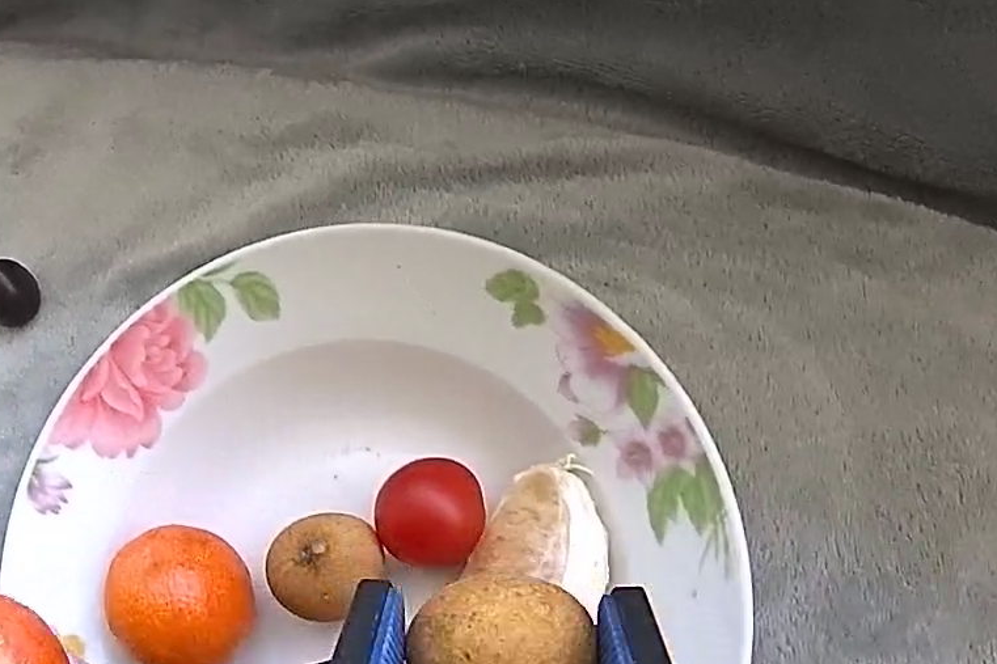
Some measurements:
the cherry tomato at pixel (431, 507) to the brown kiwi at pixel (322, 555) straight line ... 26 millimetres
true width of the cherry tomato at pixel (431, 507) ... 25 millimetres
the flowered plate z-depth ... 199 millimetres
